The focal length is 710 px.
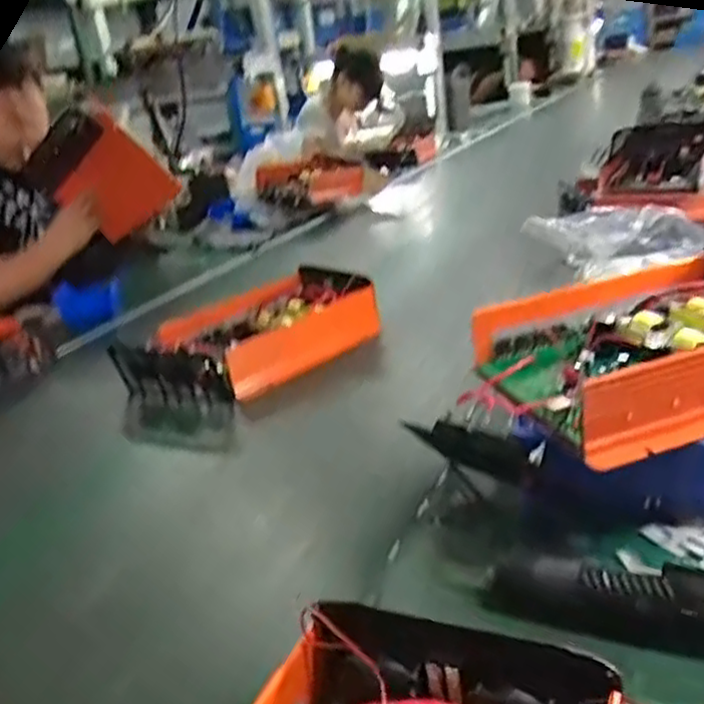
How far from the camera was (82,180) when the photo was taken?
1.351m

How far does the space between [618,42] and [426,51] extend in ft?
1.987

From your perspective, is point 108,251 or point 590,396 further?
point 108,251

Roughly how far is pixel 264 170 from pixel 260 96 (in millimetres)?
267

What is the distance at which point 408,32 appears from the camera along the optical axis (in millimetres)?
2221

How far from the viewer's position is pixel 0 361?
1045 mm

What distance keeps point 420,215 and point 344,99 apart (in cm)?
68.6

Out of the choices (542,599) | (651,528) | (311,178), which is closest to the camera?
(542,599)

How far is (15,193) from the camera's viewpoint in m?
1.399

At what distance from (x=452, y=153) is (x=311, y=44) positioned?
2.047 ft

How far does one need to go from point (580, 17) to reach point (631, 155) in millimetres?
1178

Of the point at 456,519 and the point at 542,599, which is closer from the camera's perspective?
the point at 542,599

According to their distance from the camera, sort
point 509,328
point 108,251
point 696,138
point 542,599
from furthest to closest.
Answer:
point 108,251 → point 696,138 → point 509,328 → point 542,599

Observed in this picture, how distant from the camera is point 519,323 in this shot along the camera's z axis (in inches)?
28.06

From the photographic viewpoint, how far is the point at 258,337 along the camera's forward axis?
1053 millimetres

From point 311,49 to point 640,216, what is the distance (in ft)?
5.612

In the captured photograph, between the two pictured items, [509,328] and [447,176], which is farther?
[447,176]

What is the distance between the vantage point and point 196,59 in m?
1.683

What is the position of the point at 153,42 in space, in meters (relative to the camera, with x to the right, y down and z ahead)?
(-0.464, -0.725, 1.659)

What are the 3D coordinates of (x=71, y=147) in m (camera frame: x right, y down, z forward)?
(-0.513, -0.373, 1.295)

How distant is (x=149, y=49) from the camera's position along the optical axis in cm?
166.4

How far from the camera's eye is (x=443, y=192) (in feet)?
8.309

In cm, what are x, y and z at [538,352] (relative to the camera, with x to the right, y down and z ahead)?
(18.6, 0.1, 70.8)
